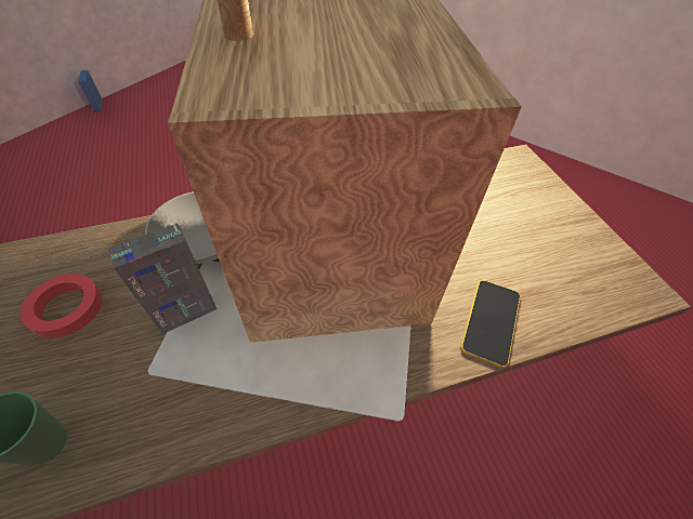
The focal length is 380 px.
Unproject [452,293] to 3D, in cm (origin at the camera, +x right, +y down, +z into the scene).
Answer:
(19.4, 6.3, 70.4)

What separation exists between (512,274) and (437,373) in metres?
0.265

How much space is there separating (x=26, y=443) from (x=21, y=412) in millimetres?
73

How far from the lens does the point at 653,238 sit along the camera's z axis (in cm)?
205.3

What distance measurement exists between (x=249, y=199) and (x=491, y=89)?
0.849 ft

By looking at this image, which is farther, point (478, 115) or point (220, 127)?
point (478, 115)

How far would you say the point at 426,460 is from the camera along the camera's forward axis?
53.23 inches

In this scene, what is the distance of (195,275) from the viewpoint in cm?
57.9

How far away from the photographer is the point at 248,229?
424 mm

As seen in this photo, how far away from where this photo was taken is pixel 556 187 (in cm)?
89.8

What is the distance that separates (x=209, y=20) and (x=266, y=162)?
0.228m

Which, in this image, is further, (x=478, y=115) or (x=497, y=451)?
(x=497, y=451)

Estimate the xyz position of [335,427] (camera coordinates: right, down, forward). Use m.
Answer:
(-0.017, 0.249, 0.566)

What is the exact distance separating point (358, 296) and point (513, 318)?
295 millimetres

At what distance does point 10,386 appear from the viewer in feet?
1.892

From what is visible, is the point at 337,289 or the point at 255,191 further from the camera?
the point at 337,289

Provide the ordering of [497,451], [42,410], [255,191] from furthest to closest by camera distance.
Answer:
[497,451], [42,410], [255,191]

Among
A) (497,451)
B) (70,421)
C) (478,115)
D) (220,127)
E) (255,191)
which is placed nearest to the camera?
(220,127)

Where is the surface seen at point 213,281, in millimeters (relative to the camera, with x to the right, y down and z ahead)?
(-243, 41, 702)

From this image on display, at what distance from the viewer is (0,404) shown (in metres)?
0.483

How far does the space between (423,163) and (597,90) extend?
2.384 metres

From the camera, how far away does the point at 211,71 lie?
37.1 cm

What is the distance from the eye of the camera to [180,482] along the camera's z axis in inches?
50.71
